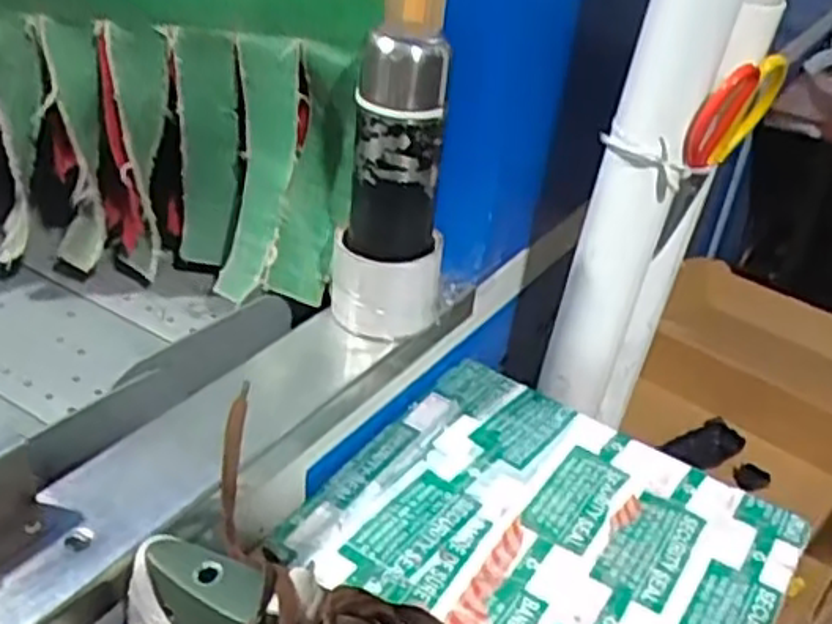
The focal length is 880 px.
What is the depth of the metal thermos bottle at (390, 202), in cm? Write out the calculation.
Endpoints: (404, 29), (378, 339)
True size ≈ 24.2 cm
Size in the image = √((404 - 378)² + (339 - 29)²) = 311 px
Distance from the camera = focal length × true size / size in the image = 880 × 24.2 / 311 = 68.5 cm
